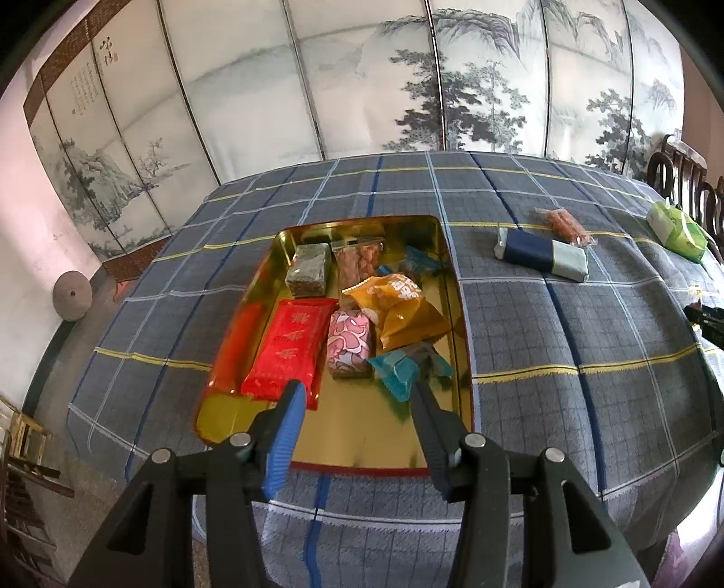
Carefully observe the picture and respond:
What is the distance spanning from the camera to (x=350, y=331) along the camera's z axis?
0.216 metres

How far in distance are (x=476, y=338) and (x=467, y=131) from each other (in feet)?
3.332

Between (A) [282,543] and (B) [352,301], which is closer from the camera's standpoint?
(A) [282,543]

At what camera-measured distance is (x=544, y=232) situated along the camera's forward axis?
302 millimetres

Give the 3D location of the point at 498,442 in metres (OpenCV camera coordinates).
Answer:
(0.099, 0.091, 0.161)

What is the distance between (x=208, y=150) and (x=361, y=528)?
1.358m

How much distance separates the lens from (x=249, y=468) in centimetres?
6.6

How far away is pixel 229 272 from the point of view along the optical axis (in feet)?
1.151

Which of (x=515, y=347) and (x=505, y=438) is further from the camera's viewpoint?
(x=515, y=347)

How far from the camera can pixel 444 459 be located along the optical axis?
69 mm

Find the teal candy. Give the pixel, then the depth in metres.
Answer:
[396, 368], 0.189 metres

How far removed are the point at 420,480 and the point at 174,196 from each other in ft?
5.156

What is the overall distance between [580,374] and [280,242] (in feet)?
1.071

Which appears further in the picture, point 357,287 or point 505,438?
point 357,287

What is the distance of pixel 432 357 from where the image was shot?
19.3 cm

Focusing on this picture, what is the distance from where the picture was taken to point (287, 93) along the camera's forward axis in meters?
0.810

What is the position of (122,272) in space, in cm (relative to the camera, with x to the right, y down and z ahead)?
(-184.2, -30.3, 158.2)

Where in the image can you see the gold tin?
[448, 272]

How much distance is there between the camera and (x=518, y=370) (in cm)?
19.2
